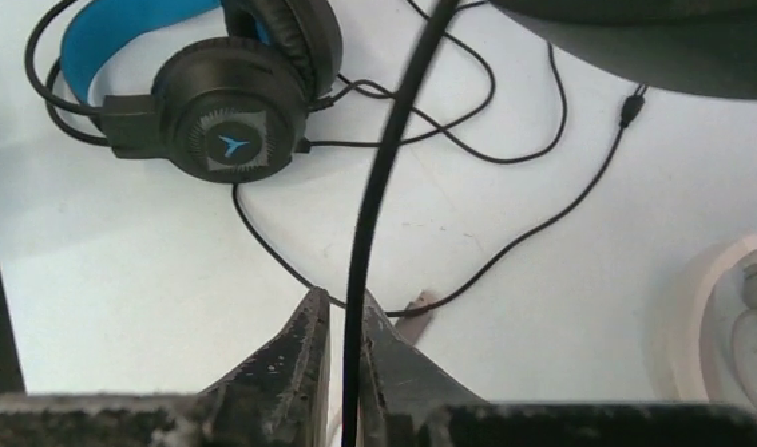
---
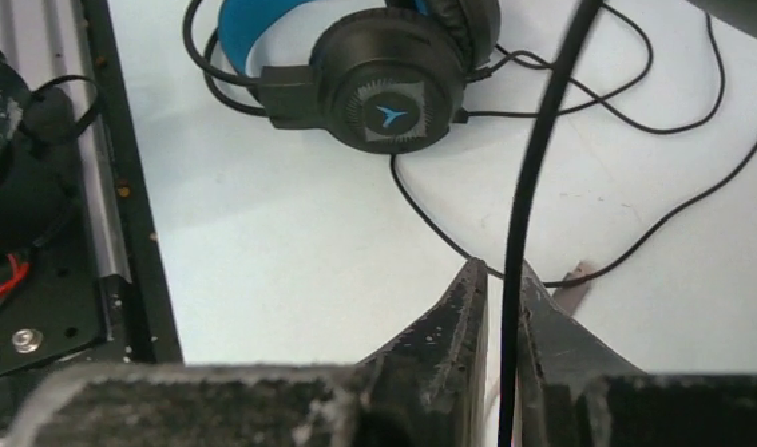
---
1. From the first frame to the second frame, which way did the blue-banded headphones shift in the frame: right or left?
Right.
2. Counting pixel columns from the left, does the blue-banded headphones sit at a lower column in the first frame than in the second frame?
Yes.
